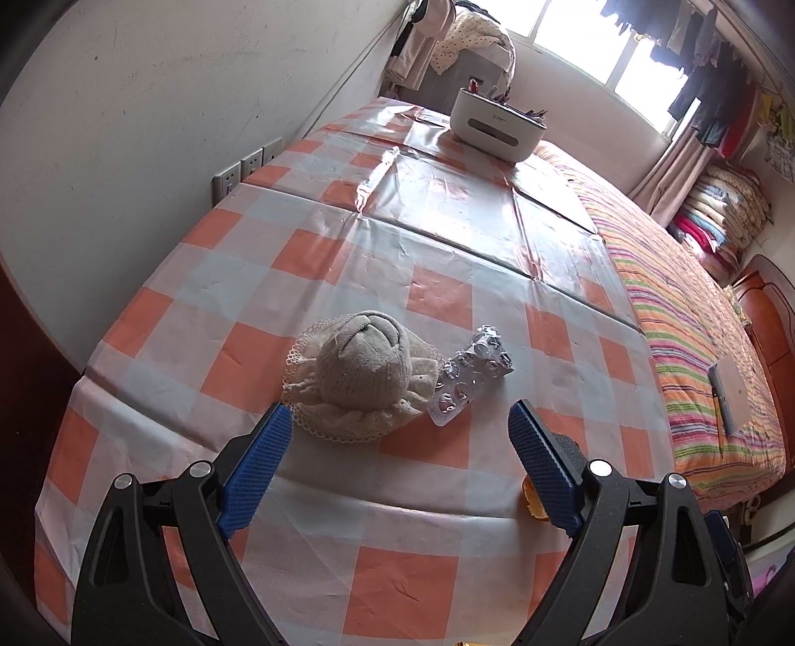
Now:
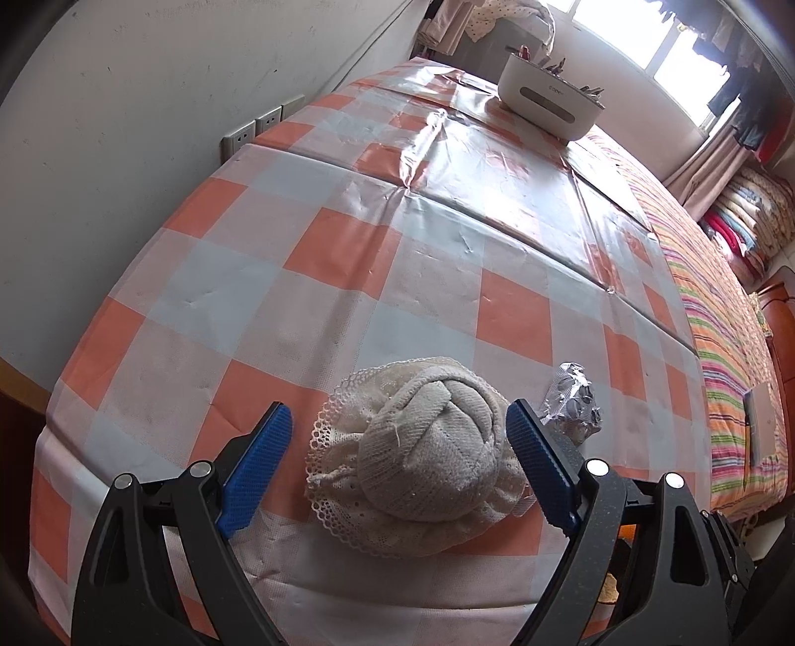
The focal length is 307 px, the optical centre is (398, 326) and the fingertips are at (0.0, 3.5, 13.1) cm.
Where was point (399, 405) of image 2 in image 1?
[338, 328]
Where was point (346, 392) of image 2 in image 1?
[310, 334]
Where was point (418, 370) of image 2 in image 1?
[353, 313]
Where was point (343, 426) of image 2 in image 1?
[308, 354]
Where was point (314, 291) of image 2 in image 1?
[291, 281]
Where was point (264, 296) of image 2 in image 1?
[258, 284]
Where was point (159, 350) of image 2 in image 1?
[182, 318]
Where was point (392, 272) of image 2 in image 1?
[345, 269]
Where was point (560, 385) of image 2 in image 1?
[474, 340]
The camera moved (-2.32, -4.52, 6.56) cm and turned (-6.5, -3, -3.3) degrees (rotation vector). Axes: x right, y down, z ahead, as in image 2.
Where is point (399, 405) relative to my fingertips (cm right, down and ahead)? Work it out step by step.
Same point in image 1: (338, 328)
Lens distortion: small
Without the rotation = (338, 328) rotated by (6.5, 3, 3.3) degrees = (355, 290)
Shift in y = 290 - 405 = -115 px
Pixels from centre = 290 - 326 = -36 px
Depth = (focal length * move down - pixels from centre * move ahead) / shift = (307 * (-4.52) - (-36) * 6.56) / (-115) = (-1387.64 - (-236.16)) / (-115) = -1151.48 / (-115) = 10.0 cm
Right of the camera = (x - centre x) * depth / focal length = (399 - 398) * 10.0 / 307 = 0.0 cm
Down from the camera = (y - centre y) * depth / focal length = (405 - 326) * 10.0 / 307 = 2.6 cm
From the fingertips = (right, down, depth) - fingertips = (0.0, 2.6, 10.0) - (0.0, 3.5, 13.1) = (0.0, -0.9, -3.1) cm
If I closed now, would that point be between the fingertips? maybe
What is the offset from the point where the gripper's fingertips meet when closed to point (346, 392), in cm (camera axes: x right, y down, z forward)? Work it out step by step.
Same point in image 1: (310, 334)
Lens distortion: small
Without the rotation = (310, 334) rotated by (6.5, 3, 3.3) degrees = (328, 295)
Shift in y = 295 - 392 = -97 px
Pixels from centre = 295 - 326 = -31 px
Depth = (focal length * move down - pixels from centre * move ahead) / shift = (307 * (-4.52) - (-31) * 6.56) / (-97) = (-1387.64 - (-203.36)) / (-97) = -1184.28 / (-97) = 12.2 cm
Right of the camera = (x - centre x) * depth / focal length = (346 - 398) * 12.2 / 307 = -2.1 cm
Down from the camera = (y - centre y) * depth / focal length = (392 - 326) * 12.2 / 307 = 2.6 cm
From the fingertips = (right, down, depth) - fingertips = (-2.1, 2.6, 12.2) - (0.0, 3.5, 13.1) = (-2.1, -0.9, -0.9) cm
If I closed now, would that point be between the fingertips? maybe
